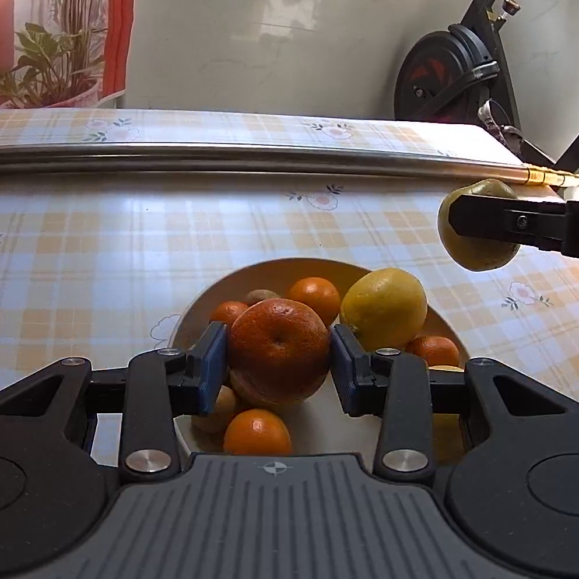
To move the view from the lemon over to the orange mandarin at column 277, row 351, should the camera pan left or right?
Left.
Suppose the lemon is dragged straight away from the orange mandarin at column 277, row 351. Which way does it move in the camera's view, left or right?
Right.
